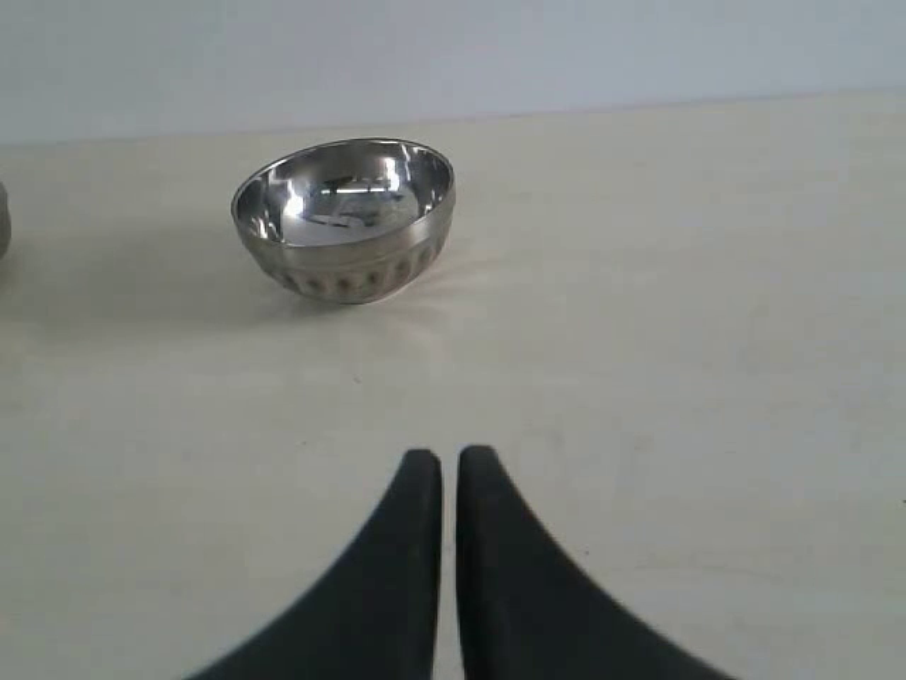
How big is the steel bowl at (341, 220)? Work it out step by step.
True size ≈ 13.2 cm
Edges: (235, 221), (450, 221)
Size in the image = 450 − 235 = 215 px
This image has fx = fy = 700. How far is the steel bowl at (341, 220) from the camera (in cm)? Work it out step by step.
Depth = focal length × true size / size in the image = 700 × 13.2 / 215 = 43.0 cm
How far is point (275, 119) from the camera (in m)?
0.682
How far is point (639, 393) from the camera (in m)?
0.357
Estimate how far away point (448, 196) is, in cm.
41.1
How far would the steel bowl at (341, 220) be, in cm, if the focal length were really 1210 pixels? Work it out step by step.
Depth = focal length × true size / size in the image = 1210 × 13.2 / 215 = 74.3 cm
